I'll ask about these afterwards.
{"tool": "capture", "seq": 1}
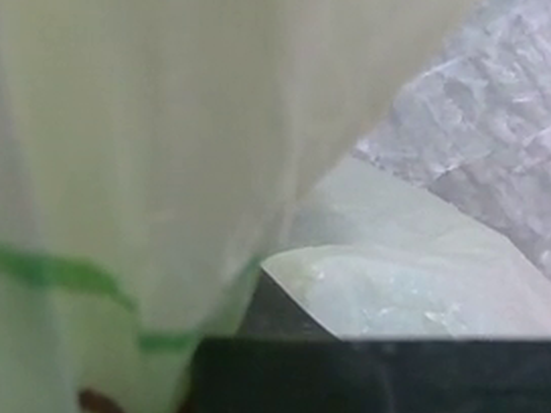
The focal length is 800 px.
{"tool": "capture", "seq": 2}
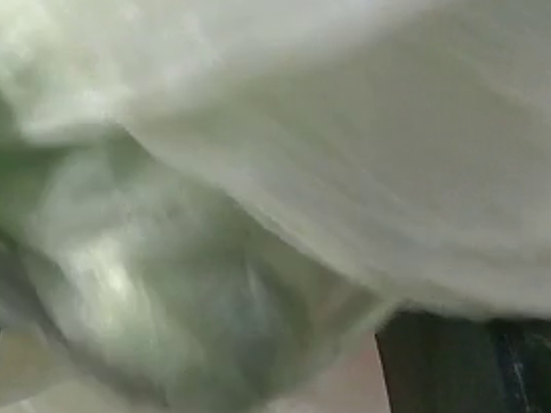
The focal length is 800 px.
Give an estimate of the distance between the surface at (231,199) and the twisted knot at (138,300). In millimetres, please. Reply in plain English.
The surface at (231,199) and the twisted knot at (138,300) sit about 16 mm from each other.
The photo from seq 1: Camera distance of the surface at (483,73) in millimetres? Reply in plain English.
The depth of the surface at (483,73) is 301 mm.
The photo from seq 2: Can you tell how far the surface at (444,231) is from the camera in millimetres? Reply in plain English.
The surface at (444,231) appears at a camera distance of 100 mm.
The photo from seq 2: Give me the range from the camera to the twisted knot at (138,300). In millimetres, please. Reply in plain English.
Relative to the camera, the twisted knot at (138,300) sits at a depth of 95 mm.
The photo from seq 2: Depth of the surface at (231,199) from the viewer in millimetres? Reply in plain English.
Along the camera's viewing axis, the surface at (231,199) is 95 mm out.
